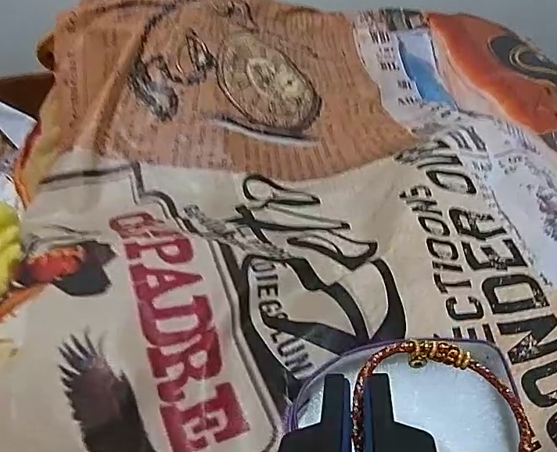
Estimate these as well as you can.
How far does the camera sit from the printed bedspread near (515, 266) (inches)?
10.8
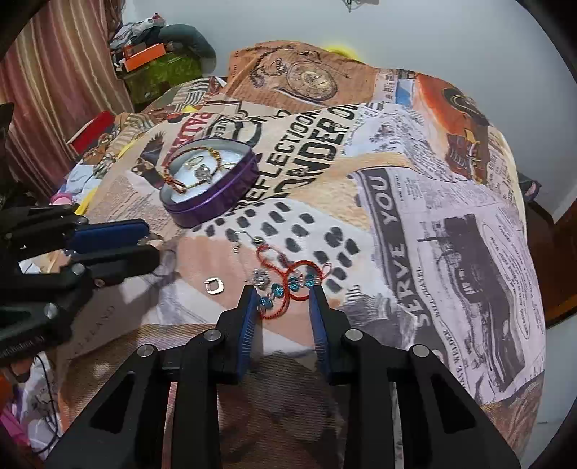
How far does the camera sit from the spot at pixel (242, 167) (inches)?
7.8
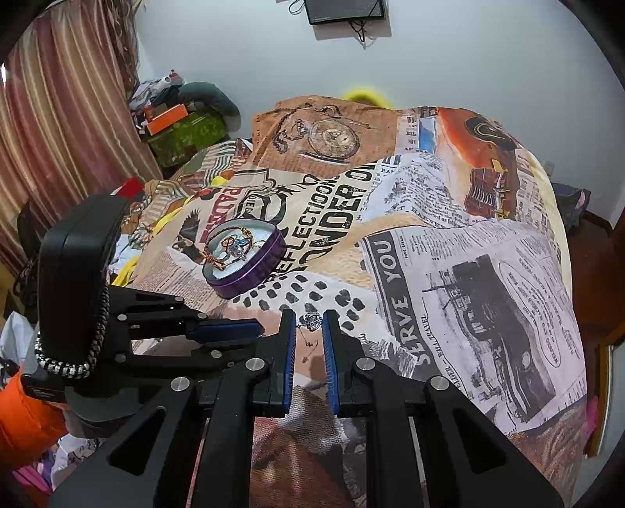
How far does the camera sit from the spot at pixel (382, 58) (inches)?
34.9
